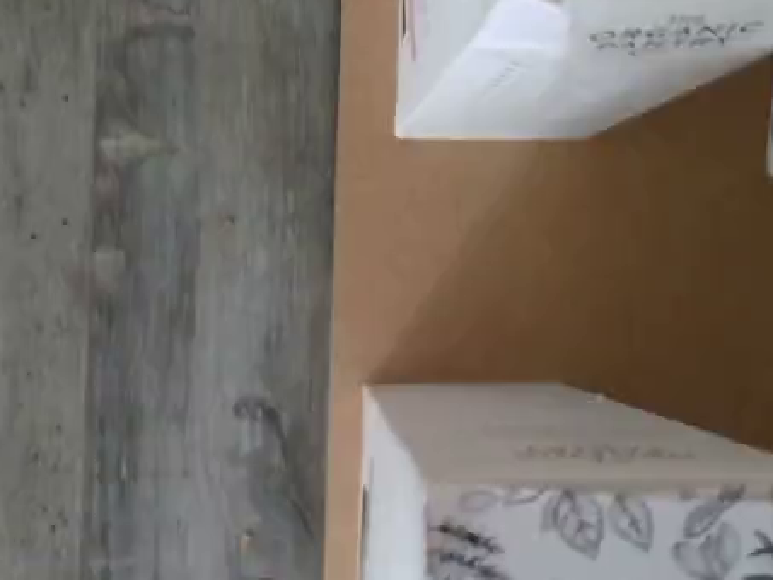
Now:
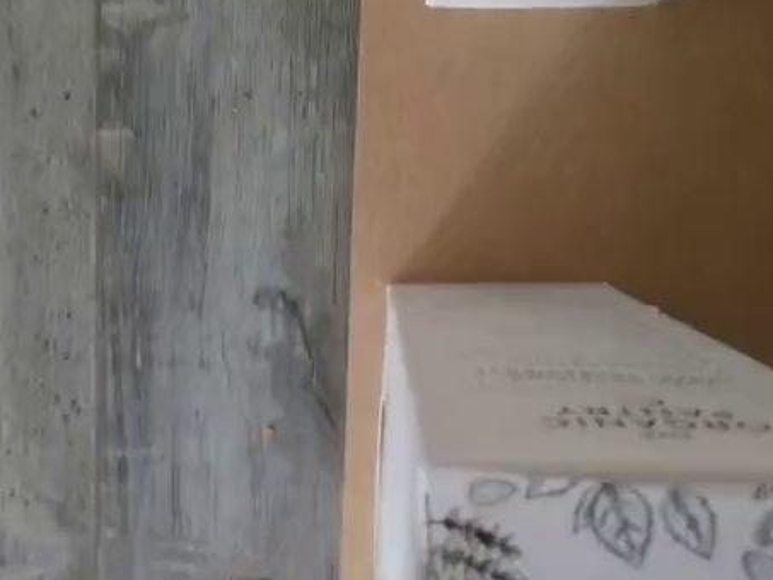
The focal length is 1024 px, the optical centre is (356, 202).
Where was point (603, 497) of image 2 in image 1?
[564, 502]
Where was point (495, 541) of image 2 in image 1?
[481, 541]
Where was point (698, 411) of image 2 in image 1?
[636, 448]
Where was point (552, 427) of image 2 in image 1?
[522, 457]
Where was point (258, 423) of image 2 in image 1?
[237, 530]
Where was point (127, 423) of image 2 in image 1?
[111, 533]
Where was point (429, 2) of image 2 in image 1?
[398, 134]
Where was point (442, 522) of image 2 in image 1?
[439, 529]
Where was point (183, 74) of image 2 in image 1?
[172, 201]
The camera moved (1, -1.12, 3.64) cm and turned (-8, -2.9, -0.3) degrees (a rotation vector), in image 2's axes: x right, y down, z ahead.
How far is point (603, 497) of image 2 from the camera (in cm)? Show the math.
Same point in image 1: (564, 502)
Lens distortion: small
Without the rotation = (564, 502) rotated by (8, 2.9, 0.3) degrees = (610, 356)
Shift in y = 356 - 497 = -141 px
Pixels from centre = 356 - 202 = 154 px
Depth = (focal length * move down - pixels from centre * move ahead) / shift = (1024 * (-1.12) - 154 * 3.64) / (-141) = (-1146.88 - 560.56) / (-141) = -1707.44 / (-141) = 12.1 cm
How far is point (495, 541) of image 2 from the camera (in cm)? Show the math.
Same point in image 1: (481, 541)
Lens distortion: small
Without the rotation = (481, 541) rotated by (8, 2.9, 0.3) degrees = (527, 391)
Shift in y = 391 - 541 = -150 px
Pixels from centre = 391 - 202 = 189 px
Depth = (focal length * move down - pixels from centre * move ahead) / shift = (1024 * (-1.12) - 189 * 3.64) / (-150) = (-1146.88 - 687.96) / (-150) = -1834.84 / (-150) = 12.2 cm
